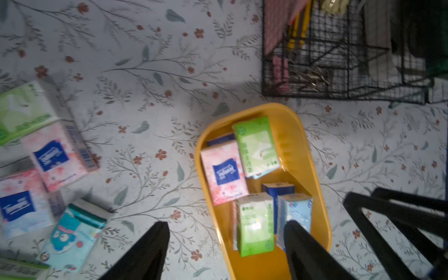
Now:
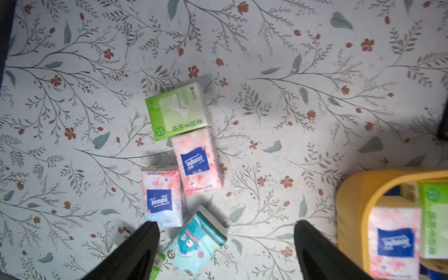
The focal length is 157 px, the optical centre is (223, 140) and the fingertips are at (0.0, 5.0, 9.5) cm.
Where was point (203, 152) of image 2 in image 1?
[58, 144]
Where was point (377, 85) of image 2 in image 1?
[214, 63]
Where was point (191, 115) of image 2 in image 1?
[36, 111]
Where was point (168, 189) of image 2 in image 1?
[25, 190]
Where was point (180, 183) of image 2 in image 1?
[41, 182]
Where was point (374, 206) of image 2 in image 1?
[203, 149]
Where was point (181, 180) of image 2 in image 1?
[41, 178]
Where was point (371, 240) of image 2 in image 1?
[211, 176]
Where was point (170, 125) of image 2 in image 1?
[12, 126]
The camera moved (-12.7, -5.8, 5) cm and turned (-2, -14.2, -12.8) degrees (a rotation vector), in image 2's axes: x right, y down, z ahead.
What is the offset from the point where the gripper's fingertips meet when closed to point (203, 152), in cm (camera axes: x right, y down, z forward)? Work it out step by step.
Same point in image 1: (58, 144)
Lens distortion: small
Without the rotation = (58, 144) rotated by (2, 14.2, 12.8) degrees = (126, 112)
Parallax in x = 126 - 203 = -77 px
Pixels from centre = 126 - 223 = -97 px
Depth = (focal length * move right - pixels from centre * move ahead) / parallax = (157 * (-12.7) - (-97) * 5) / (-77) = (-1993.9 - (-485)) / (-77) = -1508.9 / (-77) = 19.6 cm
Right of the camera = (x - centre x) * depth / focal length = (203 - 223) * 19.6 / 157 = -2.5 cm
Down from the camera = (y - centre y) * depth / focal length = (152 - 140) * 19.6 / 157 = 1.5 cm
From the fingertips = (right, down, depth) - fingertips = (-2.5, 1.5, 19.6) - (0.0, 5.0, 9.5) = (-2.5, -3.5, 10.1) cm
Is that point where the fingertips would close? no
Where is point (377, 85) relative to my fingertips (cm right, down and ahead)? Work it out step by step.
Same point in image 1: (214, 63)
Lens distortion: small
Without the rotation = (214, 63) rotated by (2, 14.2, 12.8) degrees = (272, 58)
Parallax in x = 272 - 377 = -105 px
Pixels from centre = 272 - 223 = 49 px
Depth = (focal length * move right - pixels from centre * move ahead) / parallax = (157 * (-12.7) - 49 * 5) / (-105) = (-1993.9 - 245) / (-105) = -2238.9 / (-105) = 21.3 cm
Right of the camera ~ 21.0 cm
Down from the camera ~ -6.9 cm
From the fingertips = (right, down, depth) - fingertips = (21.0, -6.9, 21.3) - (0.0, 5.0, 9.5) = (21.0, -11.9, 11.8) cm
Is that point where the fingertips would close? no
